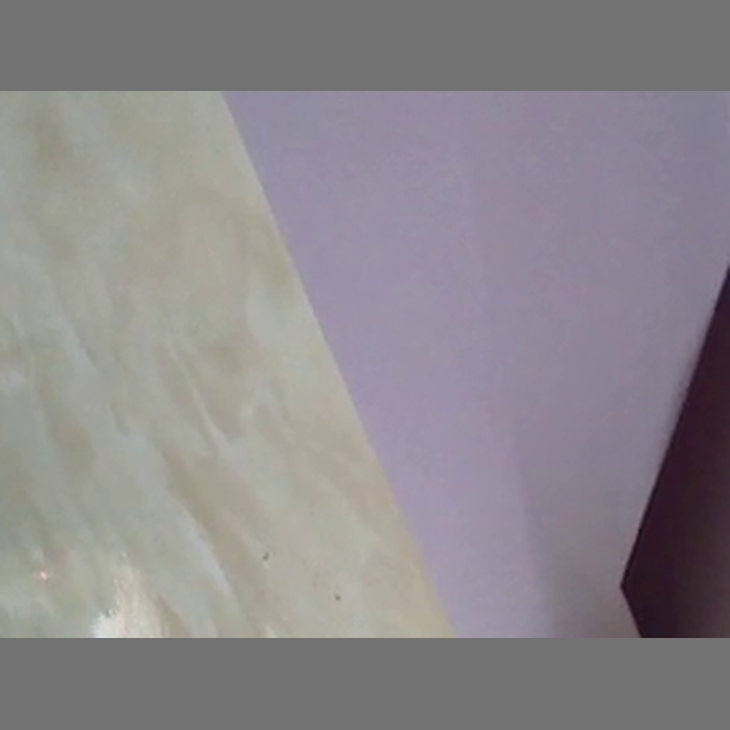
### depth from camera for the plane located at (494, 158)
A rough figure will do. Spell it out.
Three inches.

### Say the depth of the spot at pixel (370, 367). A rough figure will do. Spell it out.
Four inches.

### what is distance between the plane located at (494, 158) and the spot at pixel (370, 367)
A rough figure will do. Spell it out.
One inch.

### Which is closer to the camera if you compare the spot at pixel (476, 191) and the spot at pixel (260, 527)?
The spot at pixel (476, 191).

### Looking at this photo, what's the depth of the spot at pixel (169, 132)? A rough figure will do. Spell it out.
Five inches.

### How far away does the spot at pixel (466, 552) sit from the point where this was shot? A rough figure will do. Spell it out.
Four inches.

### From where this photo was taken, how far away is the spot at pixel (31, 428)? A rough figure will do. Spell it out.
Eight inches.

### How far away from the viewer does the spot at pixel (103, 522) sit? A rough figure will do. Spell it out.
Seven inches.

